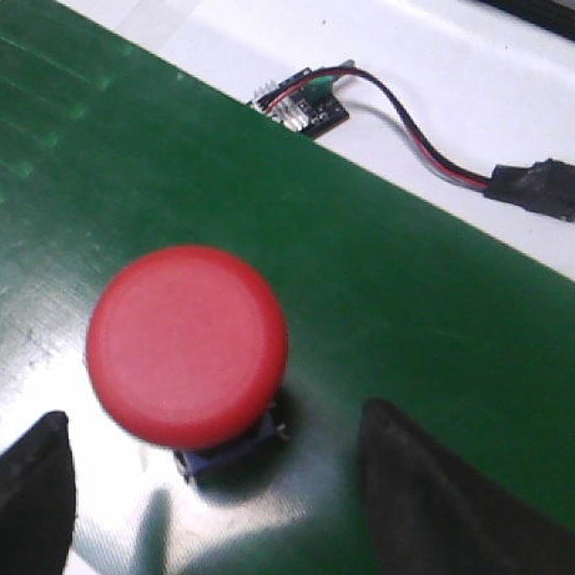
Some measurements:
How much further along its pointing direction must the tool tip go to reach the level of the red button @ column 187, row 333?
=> ~0.009 metres.
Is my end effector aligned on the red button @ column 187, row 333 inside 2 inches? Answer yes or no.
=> Yes.
